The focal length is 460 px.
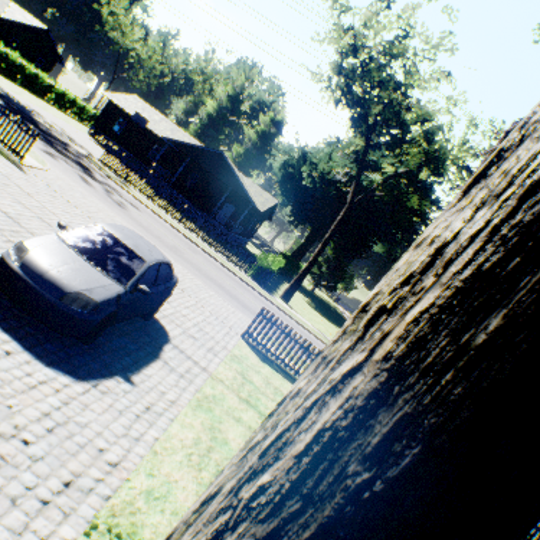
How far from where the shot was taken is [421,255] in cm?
154

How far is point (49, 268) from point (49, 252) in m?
0.45

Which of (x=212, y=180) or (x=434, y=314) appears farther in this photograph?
(x=212, y=180)

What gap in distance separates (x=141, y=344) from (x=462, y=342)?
8.87m

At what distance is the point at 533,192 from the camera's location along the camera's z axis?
4.48 ft

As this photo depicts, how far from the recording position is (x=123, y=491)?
17.9 ft

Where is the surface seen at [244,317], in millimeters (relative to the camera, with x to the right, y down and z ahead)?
(-1061, 1898, 18692)

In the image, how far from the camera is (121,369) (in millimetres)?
7987

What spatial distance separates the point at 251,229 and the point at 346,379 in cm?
5164

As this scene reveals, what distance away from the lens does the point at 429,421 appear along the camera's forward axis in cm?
127

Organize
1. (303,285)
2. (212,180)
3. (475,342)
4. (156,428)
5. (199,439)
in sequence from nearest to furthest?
(475,342) < (156,428) < (199,439) < (212,180) < (303,285)

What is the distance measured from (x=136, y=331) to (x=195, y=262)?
499 inches

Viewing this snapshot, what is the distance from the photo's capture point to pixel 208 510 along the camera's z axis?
161 cm

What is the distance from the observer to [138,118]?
46797mm

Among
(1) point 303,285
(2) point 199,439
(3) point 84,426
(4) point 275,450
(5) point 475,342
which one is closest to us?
(5) point 475,342

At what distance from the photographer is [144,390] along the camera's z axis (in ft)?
25.9

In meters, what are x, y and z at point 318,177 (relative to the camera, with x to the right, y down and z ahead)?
(5.38, -10.24, 50.76)

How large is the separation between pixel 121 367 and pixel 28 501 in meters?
3.64

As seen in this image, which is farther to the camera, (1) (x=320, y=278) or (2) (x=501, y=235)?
(1) (x=320, y=278)

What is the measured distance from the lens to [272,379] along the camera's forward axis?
45.2 feet

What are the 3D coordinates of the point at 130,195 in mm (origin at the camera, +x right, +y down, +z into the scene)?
(-8793, -4727, 28502)

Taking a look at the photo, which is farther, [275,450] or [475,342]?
[275,450]

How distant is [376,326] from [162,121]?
5416 cm
